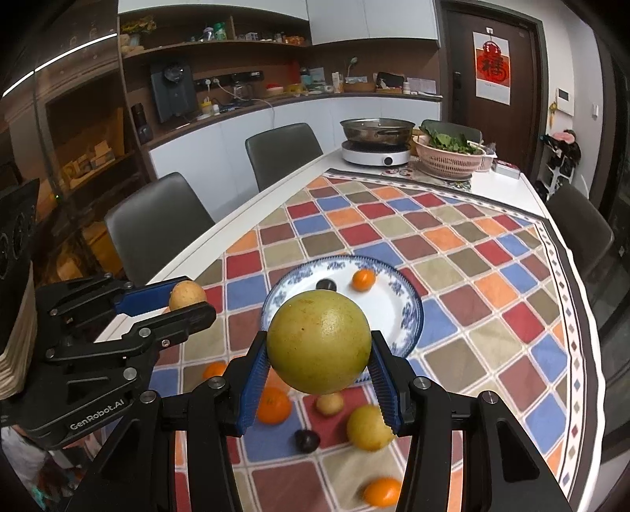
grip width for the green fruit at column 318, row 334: 4.3 centimetres
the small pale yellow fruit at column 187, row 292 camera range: 13.6 centimetres
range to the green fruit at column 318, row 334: 8.9 centimetres
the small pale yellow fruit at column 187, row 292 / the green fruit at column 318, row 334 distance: 9.5 centimetres
